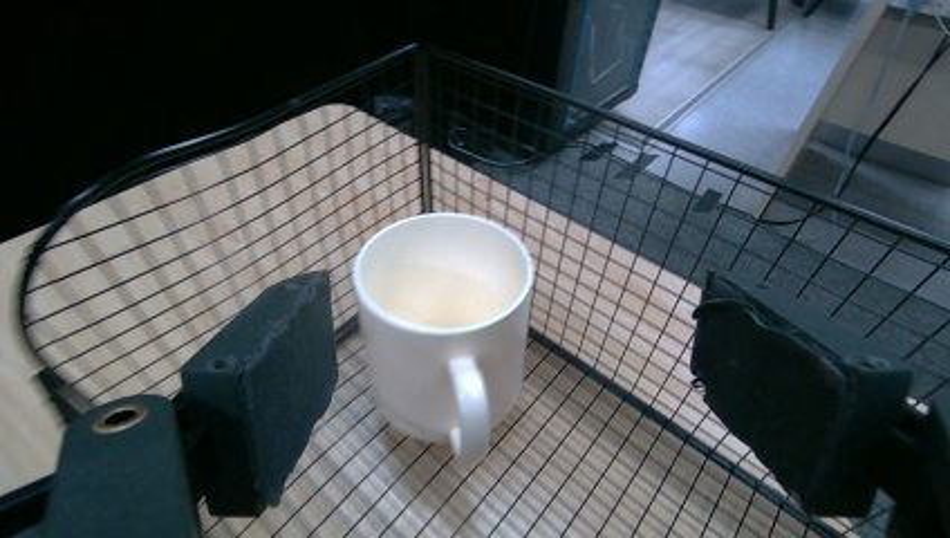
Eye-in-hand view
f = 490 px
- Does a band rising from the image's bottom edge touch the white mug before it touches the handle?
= no
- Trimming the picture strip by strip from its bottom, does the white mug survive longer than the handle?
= yes
